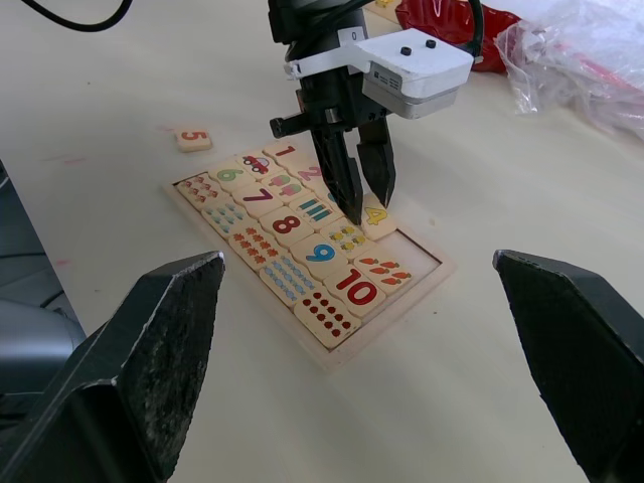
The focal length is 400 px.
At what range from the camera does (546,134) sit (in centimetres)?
45.0

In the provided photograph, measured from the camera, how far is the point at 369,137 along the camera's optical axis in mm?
301

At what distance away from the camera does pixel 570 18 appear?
511mm

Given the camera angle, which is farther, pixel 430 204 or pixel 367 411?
pixel 430 204

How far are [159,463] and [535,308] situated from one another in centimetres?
7.9

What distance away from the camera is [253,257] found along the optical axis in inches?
10.52

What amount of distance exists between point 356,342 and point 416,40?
6.80 inches

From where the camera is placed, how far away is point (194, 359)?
0.081m

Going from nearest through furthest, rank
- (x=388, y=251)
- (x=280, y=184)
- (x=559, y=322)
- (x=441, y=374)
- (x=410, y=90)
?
(x=559, y=322) → (x=410, y=90) → (x=441, y=374) → (x=388, y=251) → (x=280, y=184)

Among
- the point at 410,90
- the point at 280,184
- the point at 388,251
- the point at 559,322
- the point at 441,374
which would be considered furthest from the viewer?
the point at 280,184

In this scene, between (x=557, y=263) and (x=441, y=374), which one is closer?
(x=557, y=263)

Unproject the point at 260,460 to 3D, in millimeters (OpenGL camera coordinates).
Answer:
(-29, -105, -184)

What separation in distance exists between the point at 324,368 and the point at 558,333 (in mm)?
161

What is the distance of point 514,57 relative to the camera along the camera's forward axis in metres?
0.516

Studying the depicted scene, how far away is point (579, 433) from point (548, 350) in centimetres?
1.5

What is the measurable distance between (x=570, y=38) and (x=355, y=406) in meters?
0.527

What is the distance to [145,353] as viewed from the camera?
0.062m

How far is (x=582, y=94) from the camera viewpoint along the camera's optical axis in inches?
18.09

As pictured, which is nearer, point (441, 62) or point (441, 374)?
point (441, 62)

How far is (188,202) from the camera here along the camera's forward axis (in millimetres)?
299

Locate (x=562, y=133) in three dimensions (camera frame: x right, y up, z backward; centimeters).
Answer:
(28.5, 12.5, -45.7)

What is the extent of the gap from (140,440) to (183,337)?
0.064ft

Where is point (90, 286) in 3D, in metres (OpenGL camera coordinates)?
(-0.144, -0.030, -0.240)
